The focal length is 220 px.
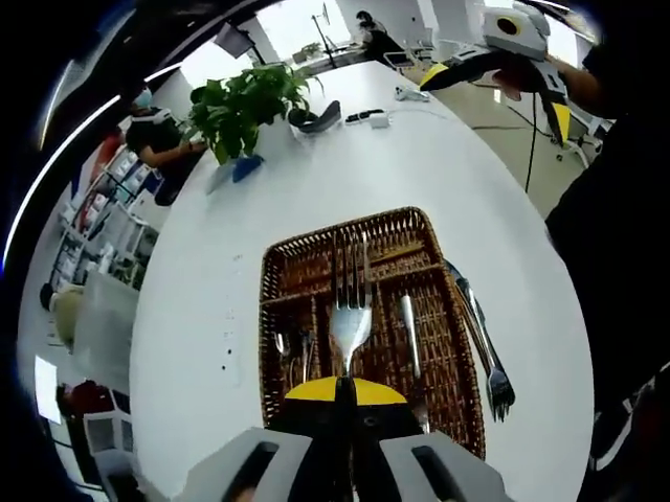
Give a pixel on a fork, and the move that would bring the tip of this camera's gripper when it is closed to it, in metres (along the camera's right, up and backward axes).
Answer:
(351,302), offset (0.005, 0.031, -0.011)

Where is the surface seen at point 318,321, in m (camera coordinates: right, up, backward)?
(-0.036, -0.063, -0.270)

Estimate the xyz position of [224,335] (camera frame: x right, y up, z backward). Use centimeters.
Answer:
(-22.7, -11.9, -35.2)

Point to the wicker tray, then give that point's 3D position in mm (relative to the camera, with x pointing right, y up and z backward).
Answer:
[283, 274], at (-107, -6, -358)

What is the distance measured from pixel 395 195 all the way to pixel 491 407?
0.370 metres

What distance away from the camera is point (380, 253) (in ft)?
1.055

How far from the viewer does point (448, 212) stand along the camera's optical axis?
329 mm

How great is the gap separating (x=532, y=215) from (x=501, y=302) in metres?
0.182

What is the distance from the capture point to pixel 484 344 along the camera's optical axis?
0.754 ft

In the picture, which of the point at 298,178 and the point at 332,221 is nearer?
the point at 332,221

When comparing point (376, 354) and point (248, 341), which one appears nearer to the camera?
point (376, 354)

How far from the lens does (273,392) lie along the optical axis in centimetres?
25.4

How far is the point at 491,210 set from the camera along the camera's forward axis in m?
0.306

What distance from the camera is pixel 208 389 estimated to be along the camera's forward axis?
312 mm

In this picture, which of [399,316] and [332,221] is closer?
[399,316]

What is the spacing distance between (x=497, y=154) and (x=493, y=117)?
2.324ft

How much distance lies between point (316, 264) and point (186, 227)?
562 millimetres

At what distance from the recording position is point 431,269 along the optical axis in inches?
9.80

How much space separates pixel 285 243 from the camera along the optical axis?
0.332m
